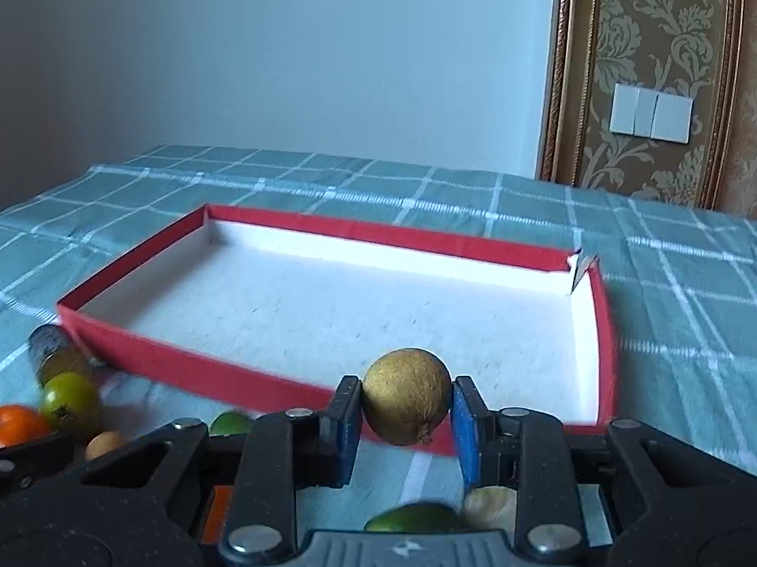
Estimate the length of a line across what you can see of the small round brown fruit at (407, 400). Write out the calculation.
Physical size ≈ 2.7 cm
Edge pixels: (407, 348), (407, 444)
Size in the image = 444 − 348 = 96 px
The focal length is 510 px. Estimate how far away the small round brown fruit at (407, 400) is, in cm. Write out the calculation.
Depth = focal length × physical size / size in the image = 510 × 2.7 / 96 = 14.3 cm
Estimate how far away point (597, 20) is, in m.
0.76
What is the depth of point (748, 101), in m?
0.88
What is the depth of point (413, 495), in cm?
21.0
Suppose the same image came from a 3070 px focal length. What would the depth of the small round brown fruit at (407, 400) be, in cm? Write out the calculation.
Depth = focal length × physical size / size in the image = 3070 × 2.7 / 96 = 86.3 cm
